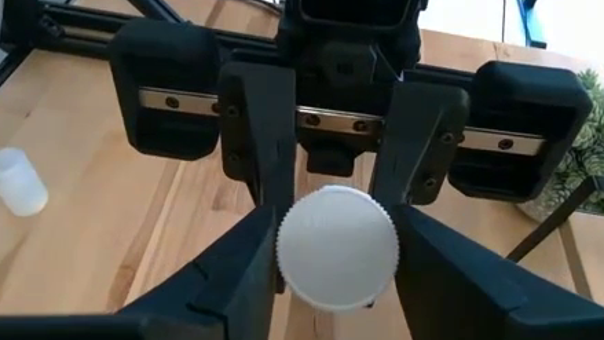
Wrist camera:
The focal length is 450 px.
- How far off is the spot at pixel column 376, row 185 from whoever took this picture? Tell me briefly.
- It's about 5.9 inches away.
- Find the difference in distance from the camera, the spot at pixel column 52, row 88 versus the spot at pixel column 563, row 165. Tell me briefly.
- Around 4.7 inches, I think.
- Q: distance between the spot at pixel column 329, row 190 and the spot at pixel column 52, row 88? Tell me briefly.
- It comes to 19.7 inches.
